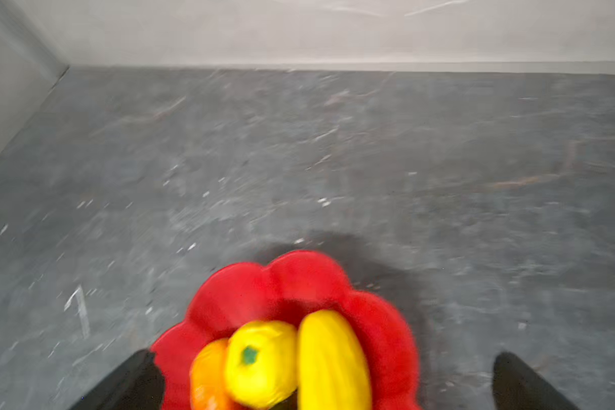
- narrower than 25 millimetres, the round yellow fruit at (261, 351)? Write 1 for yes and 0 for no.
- 0
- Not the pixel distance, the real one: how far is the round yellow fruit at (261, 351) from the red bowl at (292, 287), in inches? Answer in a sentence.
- A string stretched from the round yellow fruit at (261, 351) to the red bowl at (292, 287) would measure 2.6 inches.
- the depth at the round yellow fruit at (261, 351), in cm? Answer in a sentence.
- The round yellow fruit at (261, 351) has a depth from the camera of 27.6 centimetres.
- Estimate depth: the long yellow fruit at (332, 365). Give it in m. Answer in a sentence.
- The distance from the camera to the long yellow fruit at (332, 365) is 0.268 metres.
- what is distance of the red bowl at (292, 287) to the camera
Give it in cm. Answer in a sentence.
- Measured from the camera, the red bowl at (292, 287) is 33.2 centimetres away.
